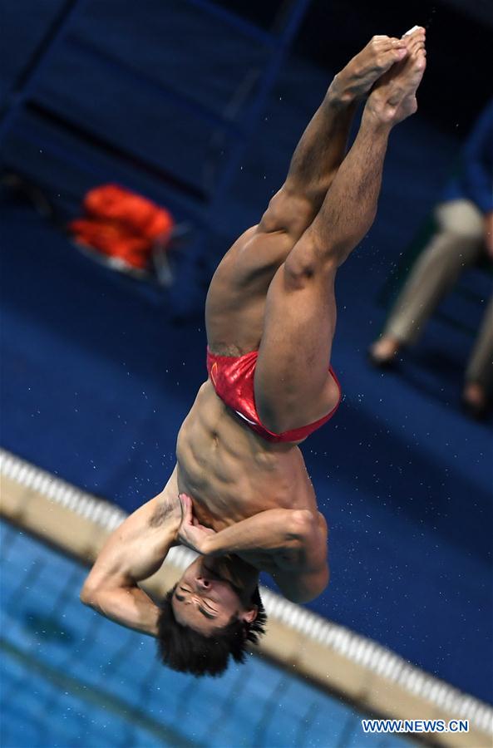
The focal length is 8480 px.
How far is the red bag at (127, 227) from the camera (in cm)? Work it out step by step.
Endpoints: (83, 199), (168, 238)
Physical size ~ 26.9 cm
Size in pixels = sqrt((168 - 83)**2 + (238 - 199)**2) = 94 px
Distance = focal length * physical size / size in pixels = 8480 * 26.9 / 94 = 2426.7 cm
